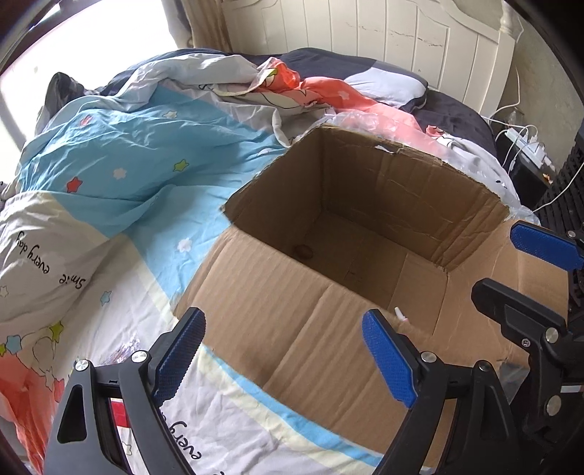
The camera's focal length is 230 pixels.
### Say which is more distant from the camera: point <165, 120> or point <215, 353>.
Point <165, 120>

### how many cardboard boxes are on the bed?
just one

### Depth of point <188, 329> from the viewer, in inches? Round it. Say it as you would aloud.
Four inches

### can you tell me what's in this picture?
an open, mostly empty cardboard box sits on a bed with patterned blue and white bedding, with some rumpled fabric behind it and black gripper parts in the foreground.

### Which is closer to where the photo was taken from, point <279, 406> or point <295, 248>?
Point <279, 406>

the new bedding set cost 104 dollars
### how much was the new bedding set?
104 dollars

### The open cardboard box at pixel <256, 292> or point <273, 419>: which one is farther away from the camera?
Point <273, 419>

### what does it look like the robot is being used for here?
tidying up a messy bed

